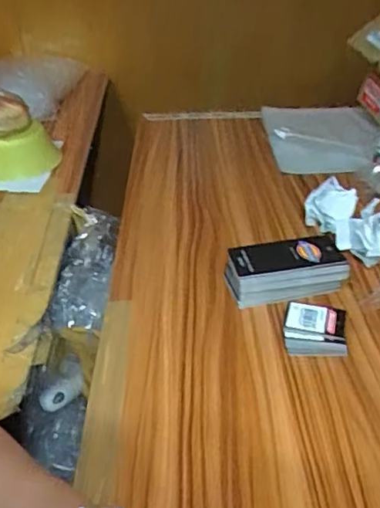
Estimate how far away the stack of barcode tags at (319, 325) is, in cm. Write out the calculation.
Edge pixels: (282, 328), (345, 328)
Real span ≈ 5.6 cm
Apparent span = 345 − 282 = 63 px
Focal length ≈ 540 px
Distance = focal length × real span ÷ apparent span = 540 × 5.6 ÷ 63 = 48.0 cm
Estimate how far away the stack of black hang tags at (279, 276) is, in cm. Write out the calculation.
Edge pixels: (225, 280), (347, 259)
Real span ≈ 12.4 cm
Apparent span = √((347 − 225)² + (280 − 259)²) = 124 px
Distance = focal length × real span ÷ apparent span = 540 × 12.4 ÷ 124 = 54.0 cm
